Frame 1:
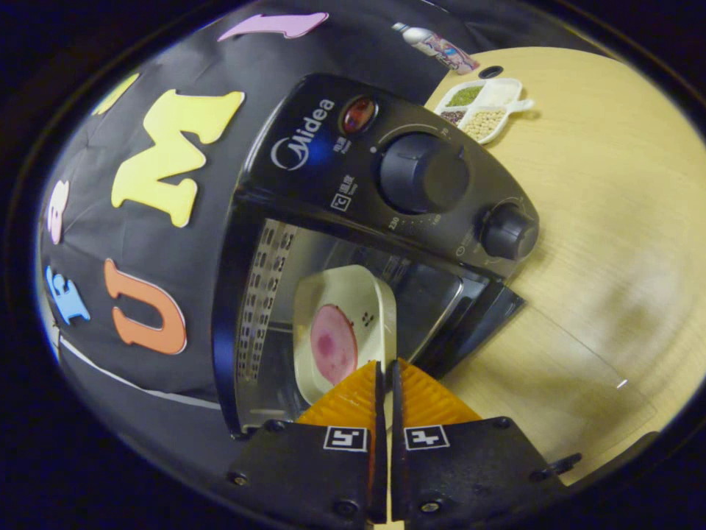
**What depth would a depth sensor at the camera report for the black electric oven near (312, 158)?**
That's 0.07 metres.

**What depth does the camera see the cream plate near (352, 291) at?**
Looks like 0.18 metres.

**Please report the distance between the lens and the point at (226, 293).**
It's 0.10 metres away.

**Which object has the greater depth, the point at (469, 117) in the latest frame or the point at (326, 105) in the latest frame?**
Farther: the point at (469, 117) in the latest frame

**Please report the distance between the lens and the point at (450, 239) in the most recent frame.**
Estimated at 0.11 metres.

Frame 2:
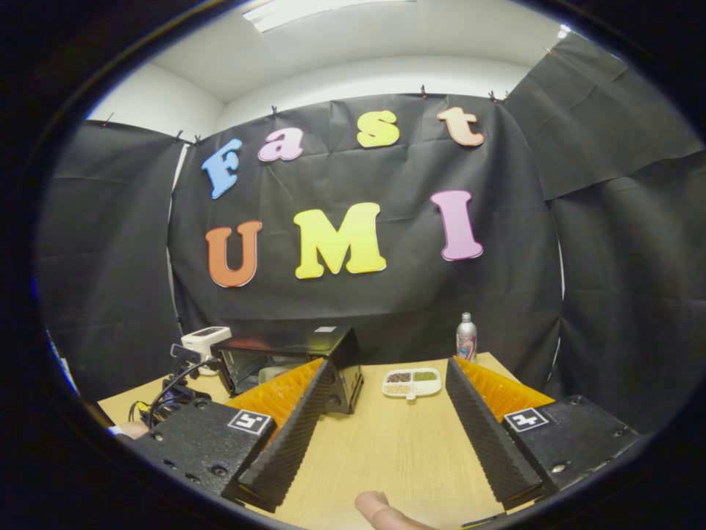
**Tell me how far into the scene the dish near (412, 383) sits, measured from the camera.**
I'd estimate 0.55 metres.

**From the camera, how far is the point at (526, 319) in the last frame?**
The depth is 0.69 metres.

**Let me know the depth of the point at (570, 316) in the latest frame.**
Roughly 0.59 metres.

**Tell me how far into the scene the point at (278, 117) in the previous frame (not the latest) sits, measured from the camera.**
Approximately 0.06 metres.

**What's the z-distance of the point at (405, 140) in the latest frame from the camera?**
0.87 metres or so.

